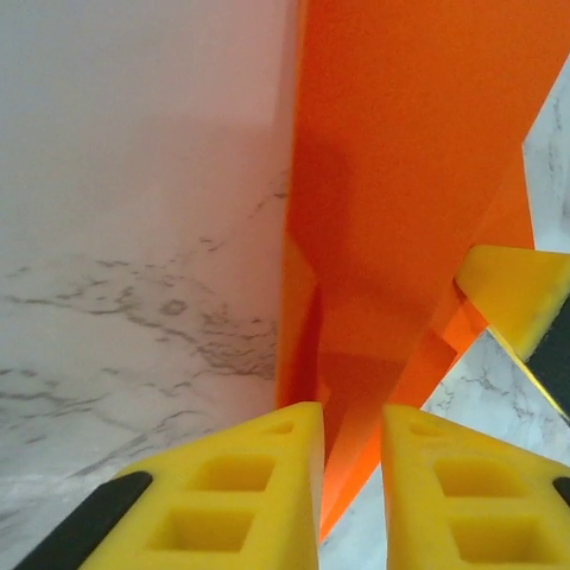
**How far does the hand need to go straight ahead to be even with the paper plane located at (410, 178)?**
Looks like 0.053 m.

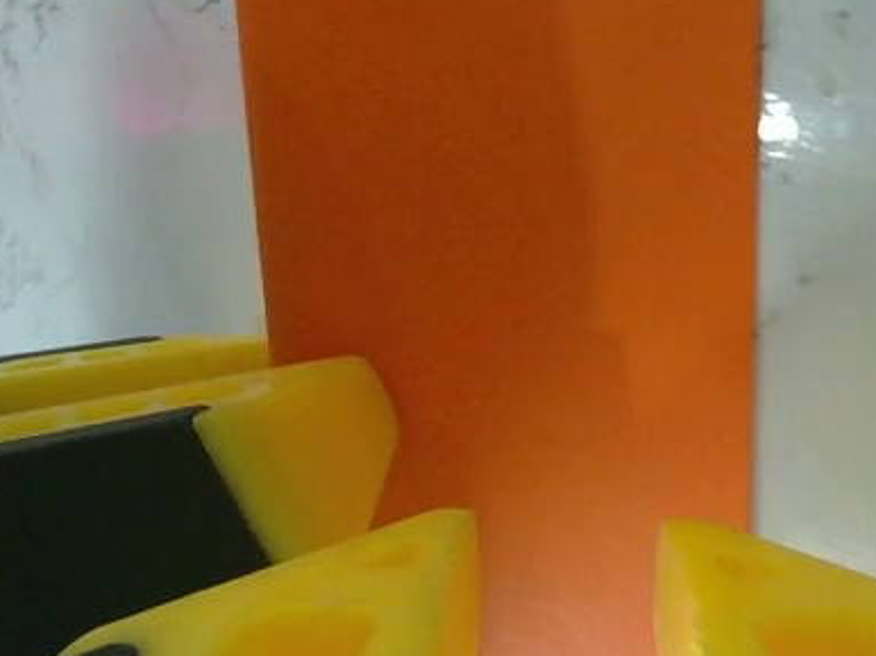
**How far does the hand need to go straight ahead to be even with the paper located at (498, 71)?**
Looks like 0.053 m.

